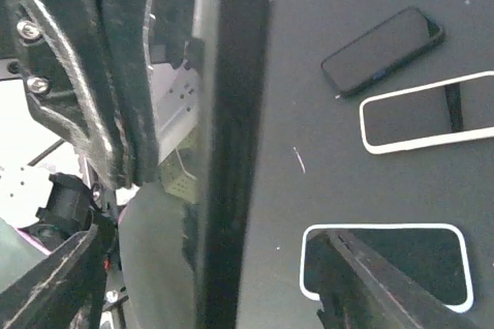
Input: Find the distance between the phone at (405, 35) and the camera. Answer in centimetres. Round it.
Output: 53 centimetres.
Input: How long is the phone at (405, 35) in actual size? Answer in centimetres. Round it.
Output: 15 centimetres.
